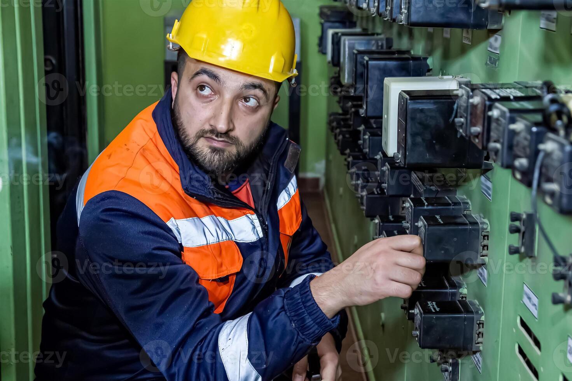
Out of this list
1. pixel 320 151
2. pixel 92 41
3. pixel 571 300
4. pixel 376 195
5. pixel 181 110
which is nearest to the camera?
pixel 571 300

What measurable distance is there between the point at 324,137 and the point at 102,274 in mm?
3402

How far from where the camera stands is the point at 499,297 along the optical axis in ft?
3.79

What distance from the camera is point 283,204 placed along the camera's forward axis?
64.5 inches

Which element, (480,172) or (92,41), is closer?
(480,172)

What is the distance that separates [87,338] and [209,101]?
64 cm

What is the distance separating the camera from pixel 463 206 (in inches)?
51.9

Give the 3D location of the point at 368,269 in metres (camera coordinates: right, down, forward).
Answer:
(0.16, 0.15, 1.14)

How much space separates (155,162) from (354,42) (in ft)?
3.47

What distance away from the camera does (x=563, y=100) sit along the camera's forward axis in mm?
771

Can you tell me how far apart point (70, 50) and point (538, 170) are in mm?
2722

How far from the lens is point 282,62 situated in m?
1.48

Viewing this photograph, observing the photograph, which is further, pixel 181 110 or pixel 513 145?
pixel 181 110

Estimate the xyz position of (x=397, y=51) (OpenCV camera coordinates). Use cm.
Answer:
(33, -41, 178)

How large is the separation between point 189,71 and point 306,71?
296 cm

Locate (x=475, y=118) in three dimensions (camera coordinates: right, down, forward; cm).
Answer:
(29, -11, 93)

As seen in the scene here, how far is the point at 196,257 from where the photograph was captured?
137 cm

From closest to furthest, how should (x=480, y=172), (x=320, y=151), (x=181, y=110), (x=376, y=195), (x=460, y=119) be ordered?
(x=460, y=119)
(x=480, y=172)
(x=181, y=110)
(x=376, y=195)
(x=320, y=151)

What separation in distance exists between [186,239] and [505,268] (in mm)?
670

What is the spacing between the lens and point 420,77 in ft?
4.41

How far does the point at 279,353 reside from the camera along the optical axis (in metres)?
1.20

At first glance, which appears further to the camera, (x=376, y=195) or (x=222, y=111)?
(x=376, y=195)

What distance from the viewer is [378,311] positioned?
90.7 inches
